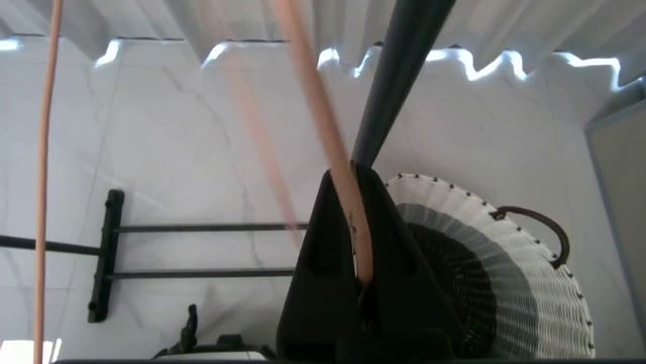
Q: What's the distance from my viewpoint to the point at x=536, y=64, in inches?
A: 45.4
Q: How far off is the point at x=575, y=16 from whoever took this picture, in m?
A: 0.978
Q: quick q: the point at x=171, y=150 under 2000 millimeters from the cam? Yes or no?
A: yes
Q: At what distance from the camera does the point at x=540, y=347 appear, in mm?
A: 658
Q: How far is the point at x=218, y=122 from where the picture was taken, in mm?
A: 1146
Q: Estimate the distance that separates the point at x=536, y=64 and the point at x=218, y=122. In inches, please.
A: 45.2
